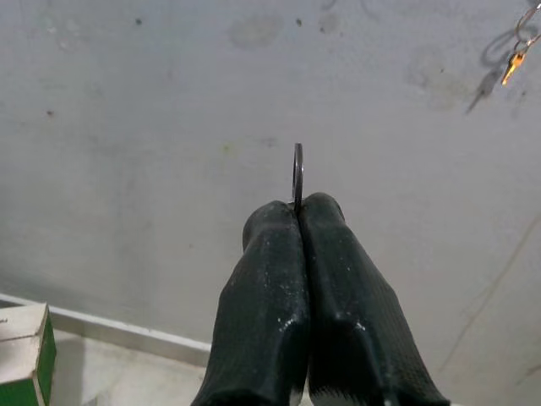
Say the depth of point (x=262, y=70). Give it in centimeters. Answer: 52.5 centimetres
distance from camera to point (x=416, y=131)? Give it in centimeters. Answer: 51.3 centimetres
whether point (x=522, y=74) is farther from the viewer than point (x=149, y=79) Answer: nope
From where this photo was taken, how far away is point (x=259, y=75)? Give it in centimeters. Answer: 52.9 centimetres
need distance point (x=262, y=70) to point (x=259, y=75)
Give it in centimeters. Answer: 0.9 centimetres
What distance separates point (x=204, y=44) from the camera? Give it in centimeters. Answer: 52.2 centimetres
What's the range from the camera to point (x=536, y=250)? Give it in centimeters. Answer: 57.1 centimetres
